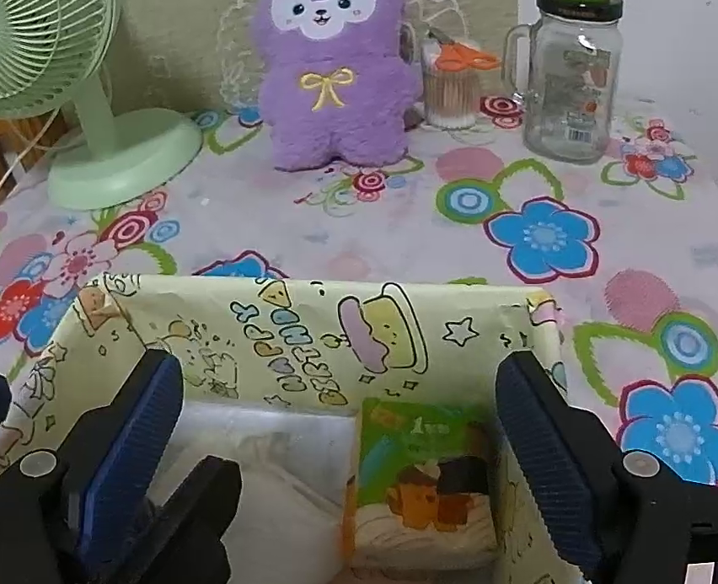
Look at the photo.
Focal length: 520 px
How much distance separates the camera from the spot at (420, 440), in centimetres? Estimated at 20.5cm.
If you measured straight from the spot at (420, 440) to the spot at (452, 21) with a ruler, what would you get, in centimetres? Best guess: 42.8cm.
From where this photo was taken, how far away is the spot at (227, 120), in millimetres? The depth is 530mm.
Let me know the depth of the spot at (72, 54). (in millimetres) About 318mm from the camera.
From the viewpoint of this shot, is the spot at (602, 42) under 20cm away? no
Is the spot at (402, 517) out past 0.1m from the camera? yes
